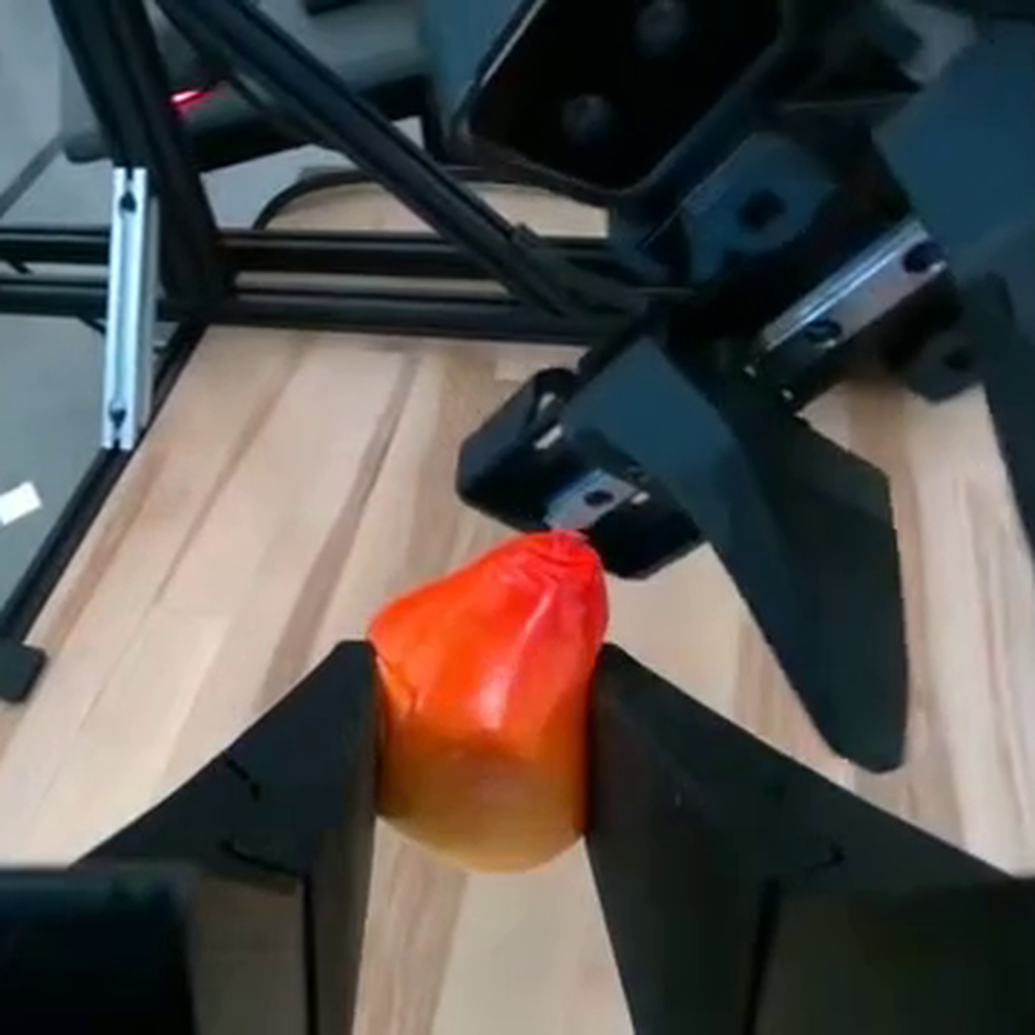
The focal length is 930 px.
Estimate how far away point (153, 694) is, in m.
0.41
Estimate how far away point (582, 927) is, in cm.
32.2
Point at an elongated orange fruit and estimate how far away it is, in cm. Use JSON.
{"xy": [487, 642], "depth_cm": 9.4}
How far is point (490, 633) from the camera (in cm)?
9.4
